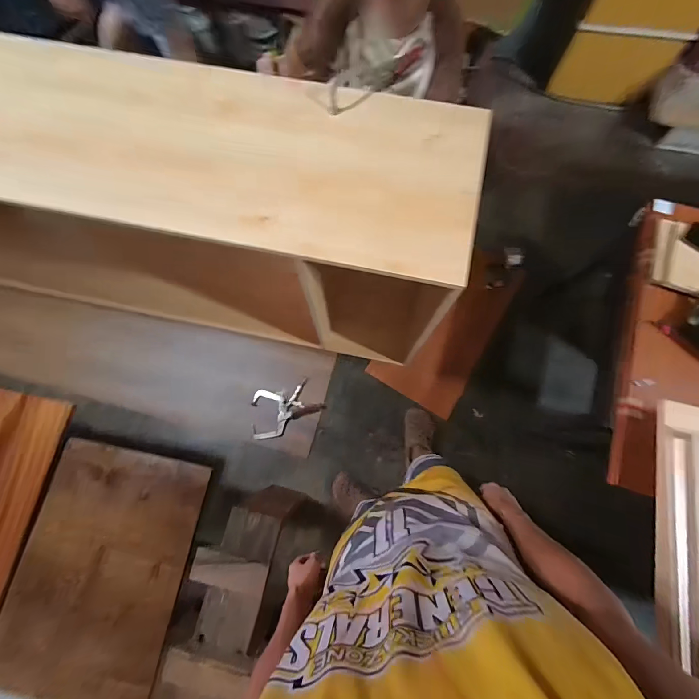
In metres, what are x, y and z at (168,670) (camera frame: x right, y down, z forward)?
(-0.412, 0.732, 0.797)

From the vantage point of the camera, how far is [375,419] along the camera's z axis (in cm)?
143.0

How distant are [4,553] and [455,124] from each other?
1.46 metres

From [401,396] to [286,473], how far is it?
0.55m

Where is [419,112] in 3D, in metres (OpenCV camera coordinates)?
(0.167, -0.568, 0.839)

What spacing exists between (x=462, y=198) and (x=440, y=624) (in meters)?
0.78

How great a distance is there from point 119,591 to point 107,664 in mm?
147

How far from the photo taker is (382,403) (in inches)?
56.31

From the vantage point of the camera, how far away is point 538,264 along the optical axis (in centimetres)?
136.4

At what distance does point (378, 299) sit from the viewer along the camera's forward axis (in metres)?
1.56

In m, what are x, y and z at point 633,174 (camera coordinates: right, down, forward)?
(1.100, -0.678, 1.351)

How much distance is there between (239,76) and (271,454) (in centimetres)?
120.1

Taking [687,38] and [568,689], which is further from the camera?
[687,38]

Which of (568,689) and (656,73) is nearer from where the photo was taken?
(568,689)

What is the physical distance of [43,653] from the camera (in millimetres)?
793

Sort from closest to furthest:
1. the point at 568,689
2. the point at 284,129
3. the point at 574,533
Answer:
the point at 568,689, the point at 284,129, the point at 574,533

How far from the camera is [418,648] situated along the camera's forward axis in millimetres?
259

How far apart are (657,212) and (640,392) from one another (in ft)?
1.81

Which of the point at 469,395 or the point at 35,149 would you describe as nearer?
the point at 35,149

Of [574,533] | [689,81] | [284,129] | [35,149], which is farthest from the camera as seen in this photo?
[689,81]

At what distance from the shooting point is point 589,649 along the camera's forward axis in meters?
0.24

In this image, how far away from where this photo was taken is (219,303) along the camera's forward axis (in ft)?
4.62

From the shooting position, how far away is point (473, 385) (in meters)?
1.43
